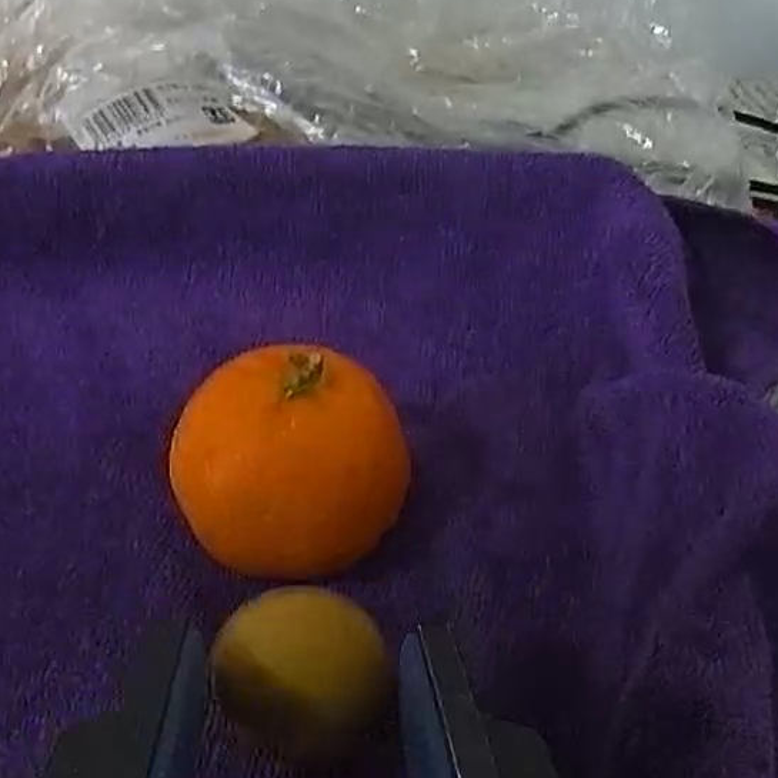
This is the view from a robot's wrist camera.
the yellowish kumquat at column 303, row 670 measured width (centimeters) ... 2.4
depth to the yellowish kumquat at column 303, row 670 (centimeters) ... 11.1
